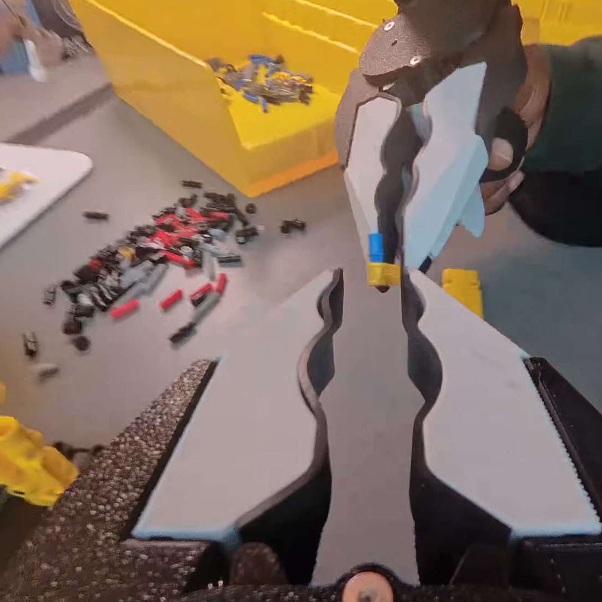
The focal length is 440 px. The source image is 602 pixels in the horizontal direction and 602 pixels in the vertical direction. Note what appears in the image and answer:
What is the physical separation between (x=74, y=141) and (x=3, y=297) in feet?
0.698

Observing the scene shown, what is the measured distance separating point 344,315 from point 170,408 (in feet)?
0.636

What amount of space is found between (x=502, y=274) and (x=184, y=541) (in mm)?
275

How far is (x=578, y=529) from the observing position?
0.184 ft

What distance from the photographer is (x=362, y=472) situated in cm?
20.3

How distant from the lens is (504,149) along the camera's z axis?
7.38 inches

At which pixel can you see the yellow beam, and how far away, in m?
(384,275), 0.160 m

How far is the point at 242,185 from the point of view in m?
0.369

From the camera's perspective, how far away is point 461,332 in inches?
3.90

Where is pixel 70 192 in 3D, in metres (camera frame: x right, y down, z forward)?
(-0.175, -0.085, 0.398)

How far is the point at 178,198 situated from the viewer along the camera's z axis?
373 mm

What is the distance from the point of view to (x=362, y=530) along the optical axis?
0.185 meters

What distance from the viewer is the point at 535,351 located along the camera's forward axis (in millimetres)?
238

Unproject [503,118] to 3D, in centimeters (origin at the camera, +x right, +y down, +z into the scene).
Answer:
(9.3, -8.2, 18.9)
